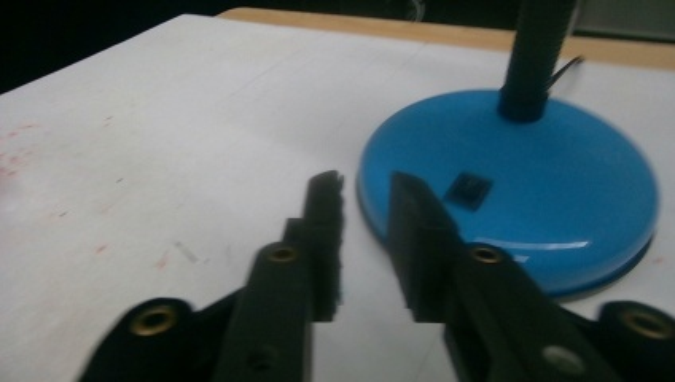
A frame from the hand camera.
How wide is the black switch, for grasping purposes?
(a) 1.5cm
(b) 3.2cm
a
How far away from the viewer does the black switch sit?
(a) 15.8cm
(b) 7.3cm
a
